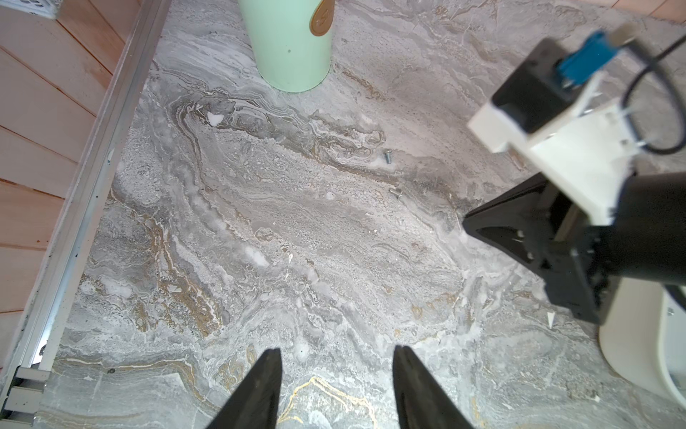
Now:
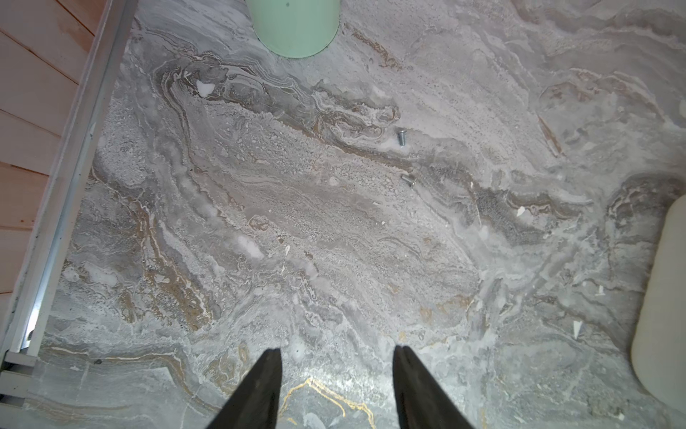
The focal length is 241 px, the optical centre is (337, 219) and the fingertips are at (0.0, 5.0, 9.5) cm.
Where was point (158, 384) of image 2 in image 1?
[169, 390]
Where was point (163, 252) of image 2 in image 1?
[175, 264]
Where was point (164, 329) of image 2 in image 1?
[176, 336]
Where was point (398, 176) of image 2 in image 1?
[387, 190]
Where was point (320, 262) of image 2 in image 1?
[320, 268]
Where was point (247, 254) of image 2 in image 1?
[253, 262]
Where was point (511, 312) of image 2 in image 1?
[492, 307]
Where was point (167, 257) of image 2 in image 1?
[180, 268]
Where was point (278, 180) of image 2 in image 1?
[281, 196]
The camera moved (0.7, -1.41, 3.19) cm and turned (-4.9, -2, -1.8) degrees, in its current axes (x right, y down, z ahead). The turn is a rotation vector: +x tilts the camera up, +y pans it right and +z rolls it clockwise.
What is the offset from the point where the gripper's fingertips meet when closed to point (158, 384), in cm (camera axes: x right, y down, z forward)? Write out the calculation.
Same point in image 1: (169, 390)
Lens distortion: small
Corrected for the turn = (169, 390) rotated by (4.9, 2, 1.8) degrees = (185, 353)
Shift in y = 353 − 384 = -31 px
Pixels from centre = 353 − 219 = 134 px
Depth = (focal length × move down − pixels from centre × move ahead) ÷ shift = (241 × (-1.41) − 134 × 3.19) ÷ (-31) = (-339.81 − 427.46) ÷ (-31) = -767.27 ÷ (-31) = 24.8 cm
Right of the camera ≈ -18.5 cm
Down from the camera ≈ 16.0 cm
Offset = (right, down, depth) − fingertips = (-18.5, 16.0, 24.8) − (0.0, 5.0, 9.5) = (-18.5, 11.0, 15.3) cm
Between the fingers? no
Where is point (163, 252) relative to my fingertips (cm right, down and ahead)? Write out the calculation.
Same point in image 1: (175, 264)
Lens distortion: small
Corrected for the turn = (175, 264) rotated by (4.9, 2, 1.8) degrees = (188, 237)
Shift in x = 188 − 163 = 25 px
Pixels from centre = 188 − 337 = -149 px
Depth = (focal length × move right − pixels from centre × move ahead) ÷ shift = (241 × 0.7 − (-149) × 3.19) ÷ 25 = (168.7 − (-475.31)) ÷ 25 = 644.01 ÷ 25 = 25.8 cm
Right of the camera ≈ -18.7 cm
Down from the camera ≈ 3.3 cm
Offset = (right, down, depth) − fingertips = (-18.7, 3.3, 25.8) − (0.0, 5.0, 9.5) = (-18.7, -1.7, 16.3) cm
Between the fingers? no
